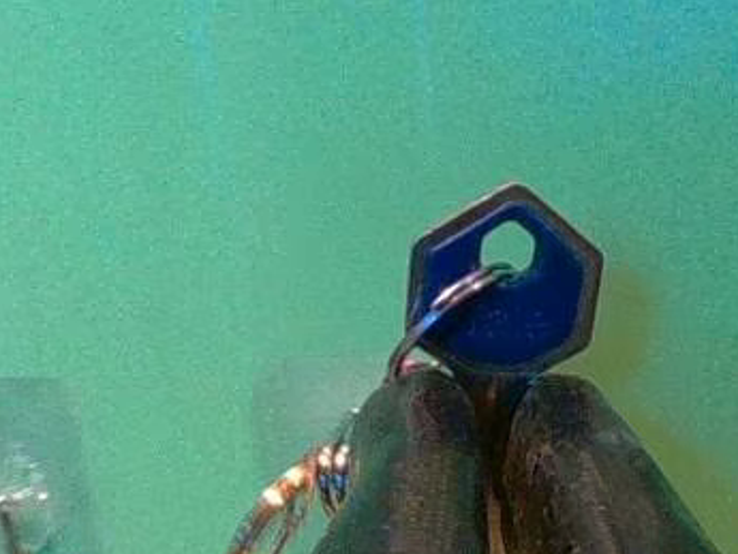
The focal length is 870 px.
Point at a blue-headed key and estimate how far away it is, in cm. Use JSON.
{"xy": [508, 281], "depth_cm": 9.8}
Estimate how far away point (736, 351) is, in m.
0.106
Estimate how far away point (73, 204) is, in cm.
16.5
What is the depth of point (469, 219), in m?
0.096
